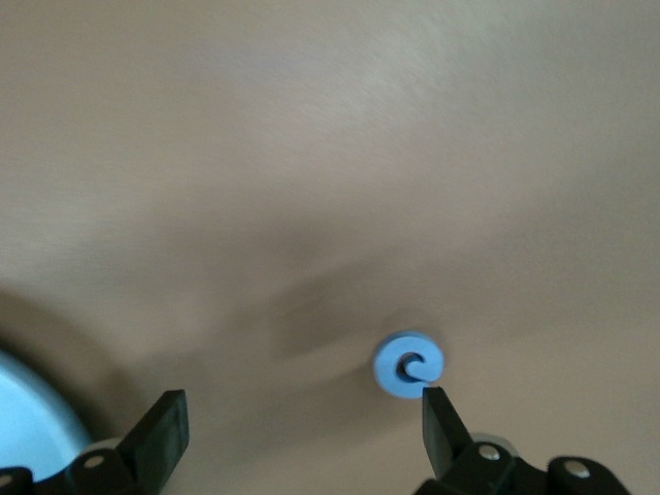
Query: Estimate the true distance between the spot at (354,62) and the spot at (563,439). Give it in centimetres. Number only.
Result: 22.1
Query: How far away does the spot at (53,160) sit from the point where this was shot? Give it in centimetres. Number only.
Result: 17.3
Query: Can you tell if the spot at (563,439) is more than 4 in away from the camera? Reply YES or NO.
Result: YES
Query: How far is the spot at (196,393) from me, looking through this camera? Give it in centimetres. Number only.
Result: 20.0
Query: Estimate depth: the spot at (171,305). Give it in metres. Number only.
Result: 0.189
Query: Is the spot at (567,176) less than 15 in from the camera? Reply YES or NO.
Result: YES
